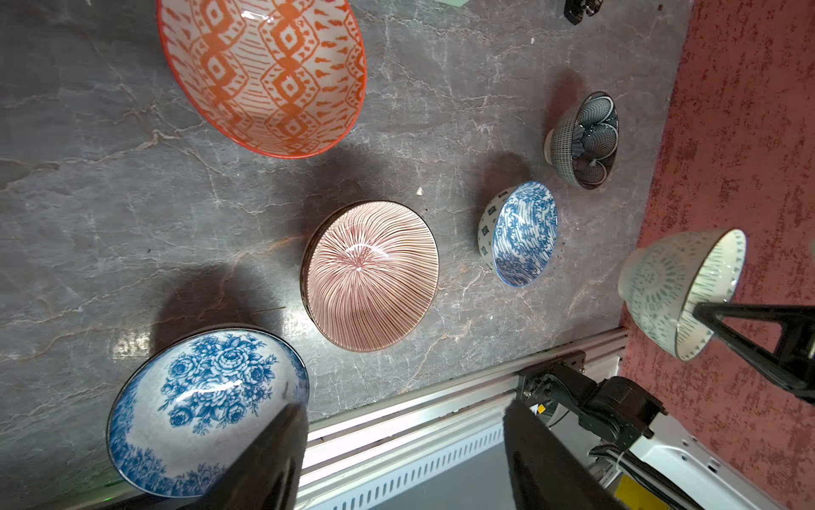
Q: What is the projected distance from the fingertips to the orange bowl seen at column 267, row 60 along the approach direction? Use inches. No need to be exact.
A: About 7 in
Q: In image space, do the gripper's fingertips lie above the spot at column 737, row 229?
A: No
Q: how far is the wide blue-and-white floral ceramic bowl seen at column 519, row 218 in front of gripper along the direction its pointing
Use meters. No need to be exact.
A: About 0.30 m
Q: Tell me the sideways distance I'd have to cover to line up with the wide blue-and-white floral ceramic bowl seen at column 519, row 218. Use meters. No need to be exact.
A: Right: 0.15 m
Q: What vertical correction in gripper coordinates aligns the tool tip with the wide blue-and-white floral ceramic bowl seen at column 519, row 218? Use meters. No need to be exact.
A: Down: 0.05 m
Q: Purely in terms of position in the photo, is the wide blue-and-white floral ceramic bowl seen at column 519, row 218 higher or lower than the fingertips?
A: Higher
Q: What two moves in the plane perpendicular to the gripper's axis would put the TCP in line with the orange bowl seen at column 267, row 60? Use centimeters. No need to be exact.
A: Left: 10 cm and up: 11 cm
